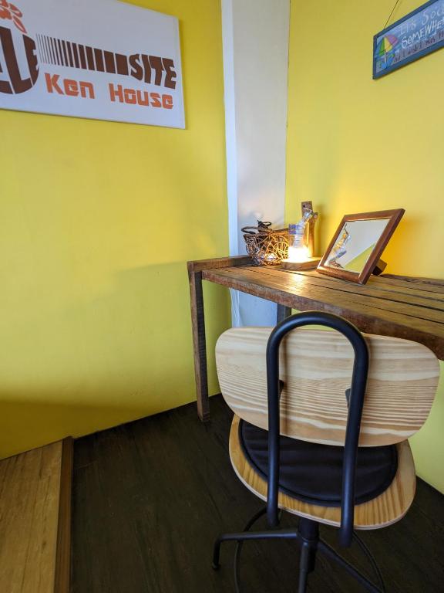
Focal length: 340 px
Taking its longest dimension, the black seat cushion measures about 13 in.
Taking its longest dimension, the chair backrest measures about 15 in.
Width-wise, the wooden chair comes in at 18 in.
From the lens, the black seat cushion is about 29 in away.
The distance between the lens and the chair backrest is 24 in.
